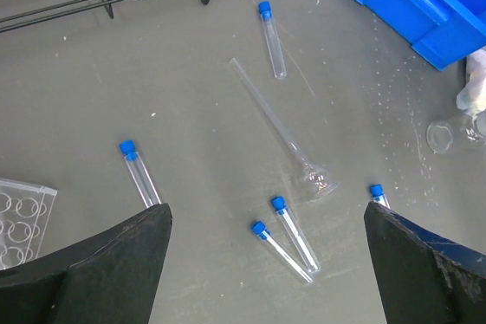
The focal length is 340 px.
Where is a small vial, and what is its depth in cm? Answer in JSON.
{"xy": [264, 8], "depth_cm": 37.0}
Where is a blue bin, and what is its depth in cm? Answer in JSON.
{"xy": [453, 7], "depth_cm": 34.8}
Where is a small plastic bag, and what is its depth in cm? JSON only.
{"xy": [483, 90], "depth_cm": 42.4}
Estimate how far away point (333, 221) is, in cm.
36.5
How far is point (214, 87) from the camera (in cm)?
34.8
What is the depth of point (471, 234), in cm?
41.6
